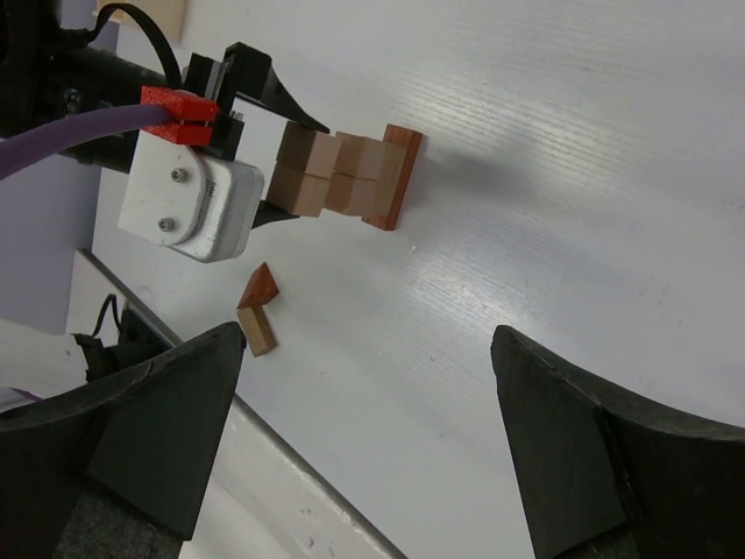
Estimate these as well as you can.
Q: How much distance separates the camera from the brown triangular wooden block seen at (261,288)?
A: About 50.6 centimetres
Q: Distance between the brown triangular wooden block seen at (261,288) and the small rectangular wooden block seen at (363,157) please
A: About 22.5 centimetres
